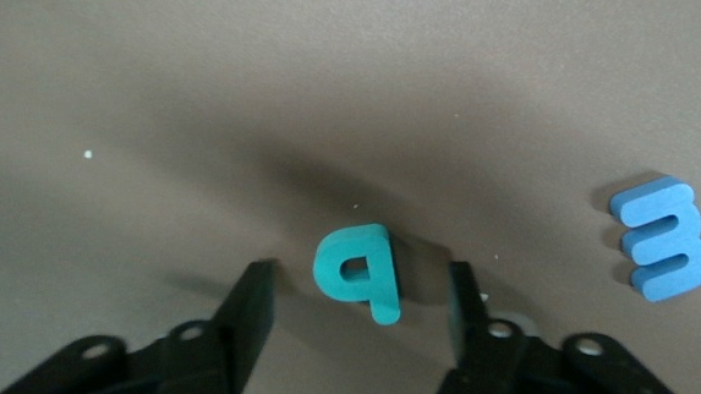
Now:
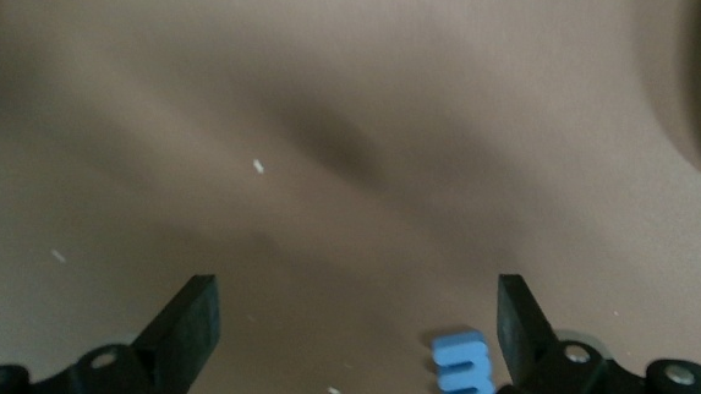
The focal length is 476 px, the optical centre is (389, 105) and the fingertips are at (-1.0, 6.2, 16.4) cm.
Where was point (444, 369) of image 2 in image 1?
[636, 233]
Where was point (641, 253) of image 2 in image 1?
out of view
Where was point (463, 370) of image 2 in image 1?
[662, 229]
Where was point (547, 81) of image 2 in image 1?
out of view
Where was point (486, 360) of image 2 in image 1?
[693, 209]
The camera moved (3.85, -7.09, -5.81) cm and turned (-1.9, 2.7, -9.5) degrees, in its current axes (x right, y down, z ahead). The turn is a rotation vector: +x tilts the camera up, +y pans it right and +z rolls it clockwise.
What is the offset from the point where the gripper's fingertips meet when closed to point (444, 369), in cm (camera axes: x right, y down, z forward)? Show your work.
Match in image 1: (636, 233)
Lens distortion: small
Without the rotation = (636, 233) rotated by (1.9, -2.7, 9.5) degrees = (584, 250)
Parallax in x = 584 − 444 = 140 px
Pixels from centre = 584 − 389 = 195 px
Depth = (focal length × move right − pixels from centre × move ahead) ÷ parallax = (476 × 3.85 − 195 × (-5.81)) ÷ 140 = (1832.6 − (-1132.95)) ÷ 140 = 2965.55 ÷ 140 = 21.2 cm
Right of the camera = (x − centre x) × depth ÷ focal length = (444 − 389) × 21.2 ÷ 476 = 2.4 cm
Down from the camera = (y − centre y) × depth ÷ focal length = (369 − 105) × 21.2 ÷ 476 = 11.8 cm
Offset = (right, down, depth) − fingertips = (2.4, 11.8, 21.2) − (-1.0, 6.2, 16.4) = (3.4, 5.6, 4.8) cm
Is that point where the fingertips would close? no
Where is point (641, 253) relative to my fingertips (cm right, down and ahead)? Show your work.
Match in image 1: out of view, so can't triangulate
Estimated depth ≈ 20.8 cm
Right of the camera ≈ 11.2 cm
Down from the camera ≈ 6.6 cm
Offset = (right, down, depth) − fingertips = (11.2, 6.6, 20.8) − (-1.0, 6.2, 16.4) = (12.2, 0.4, 4.4) cm
Is that point where the fingertips would close? no
